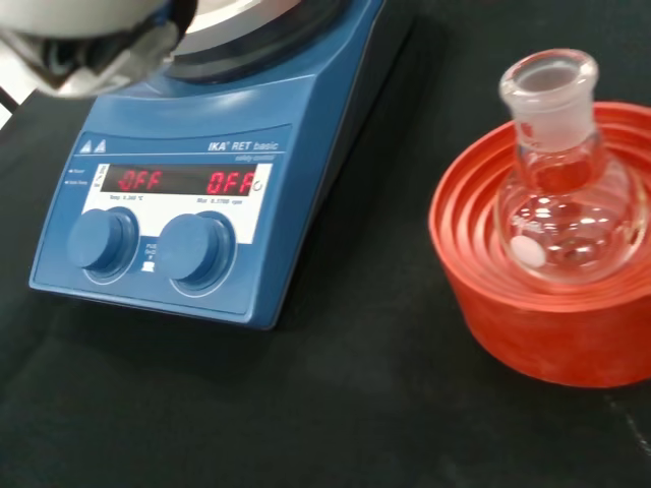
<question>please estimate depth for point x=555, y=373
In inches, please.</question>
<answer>8.6</answer>
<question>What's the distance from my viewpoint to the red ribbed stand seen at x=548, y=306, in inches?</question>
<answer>7.5</answer>
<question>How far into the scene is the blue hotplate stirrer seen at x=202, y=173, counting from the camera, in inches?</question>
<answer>12.0</answer>
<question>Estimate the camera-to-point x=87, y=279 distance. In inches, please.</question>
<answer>12.7</answer>
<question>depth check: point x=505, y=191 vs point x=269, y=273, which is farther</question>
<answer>point x=269, y=273</answer>
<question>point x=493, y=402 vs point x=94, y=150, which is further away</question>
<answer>point x=94, y=150</answer>
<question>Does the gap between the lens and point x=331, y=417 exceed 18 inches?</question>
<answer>No.</answer>
